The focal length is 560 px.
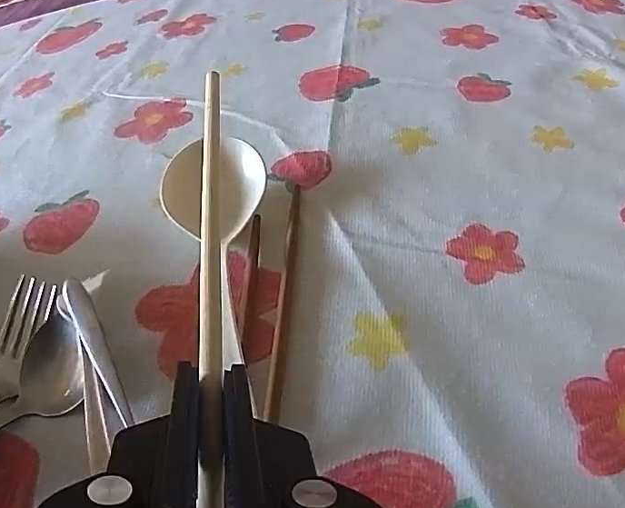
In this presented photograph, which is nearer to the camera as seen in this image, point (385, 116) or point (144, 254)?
point (144, 254)

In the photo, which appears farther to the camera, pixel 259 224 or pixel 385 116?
pixel 385 116

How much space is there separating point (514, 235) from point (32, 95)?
417mm

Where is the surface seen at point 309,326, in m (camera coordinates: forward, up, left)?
(0.229, -0.030, 0.001)

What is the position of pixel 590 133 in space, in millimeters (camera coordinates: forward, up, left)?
(292, 68, -165)

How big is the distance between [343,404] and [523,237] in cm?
11.5

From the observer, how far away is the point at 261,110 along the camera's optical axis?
35.3 centimetres

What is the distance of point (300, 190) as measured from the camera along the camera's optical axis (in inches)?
11.42

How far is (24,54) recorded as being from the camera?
53.4cm

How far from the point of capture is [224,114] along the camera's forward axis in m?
0.356

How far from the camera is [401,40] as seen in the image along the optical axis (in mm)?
397

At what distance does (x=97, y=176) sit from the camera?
1.084ft

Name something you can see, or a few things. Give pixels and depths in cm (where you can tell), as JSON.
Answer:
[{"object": "strawberry tablecloth", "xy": [532, 177], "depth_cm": 27.3}, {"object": "pale chopstick", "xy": [212, 214]}]

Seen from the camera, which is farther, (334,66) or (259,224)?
(334,66)

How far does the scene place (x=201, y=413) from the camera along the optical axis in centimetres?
10.9

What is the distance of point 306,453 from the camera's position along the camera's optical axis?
0.314ft

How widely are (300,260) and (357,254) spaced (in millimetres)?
26

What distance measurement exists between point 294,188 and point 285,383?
11.5 cm
